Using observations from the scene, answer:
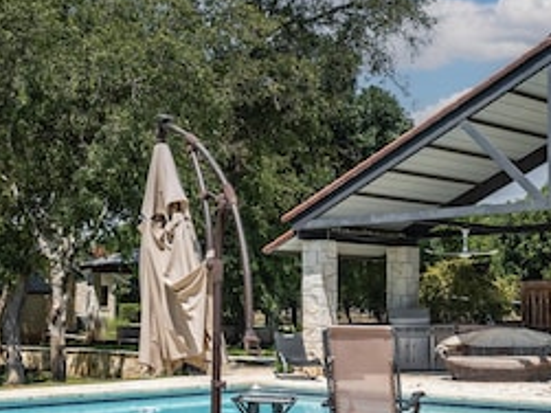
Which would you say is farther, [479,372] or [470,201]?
[470,201]

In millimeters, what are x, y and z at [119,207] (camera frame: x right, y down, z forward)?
(-3019, 28, 20122)

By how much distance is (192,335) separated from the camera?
6904mm

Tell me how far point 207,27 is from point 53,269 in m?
5.75

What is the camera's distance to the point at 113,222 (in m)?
20.4

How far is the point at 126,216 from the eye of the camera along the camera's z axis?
66.5 feet

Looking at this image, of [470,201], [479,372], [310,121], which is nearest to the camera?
[479,372]

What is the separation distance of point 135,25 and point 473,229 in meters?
7.37

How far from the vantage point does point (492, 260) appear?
94.2ft

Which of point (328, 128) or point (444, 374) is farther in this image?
point (328, 128)

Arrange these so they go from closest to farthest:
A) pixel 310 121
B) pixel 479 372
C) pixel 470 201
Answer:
pixel 479 372 < pixel 470 201 < pixel 310 121

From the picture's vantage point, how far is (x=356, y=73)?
28.5 m

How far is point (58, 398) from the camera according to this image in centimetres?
1530

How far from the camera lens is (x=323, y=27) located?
28863mm

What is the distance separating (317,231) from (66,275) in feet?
17.7

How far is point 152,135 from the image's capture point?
60.3ft

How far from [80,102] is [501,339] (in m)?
8.52

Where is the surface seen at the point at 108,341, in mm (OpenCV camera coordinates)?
(-5338, 4327, 33048)

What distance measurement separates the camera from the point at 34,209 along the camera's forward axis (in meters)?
20.4

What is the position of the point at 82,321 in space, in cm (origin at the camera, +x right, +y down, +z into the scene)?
(-687, 411, 3675)

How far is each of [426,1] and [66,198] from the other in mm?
13708

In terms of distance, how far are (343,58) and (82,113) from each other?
1073 cm

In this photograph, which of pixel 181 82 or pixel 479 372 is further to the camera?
pixel 181 82
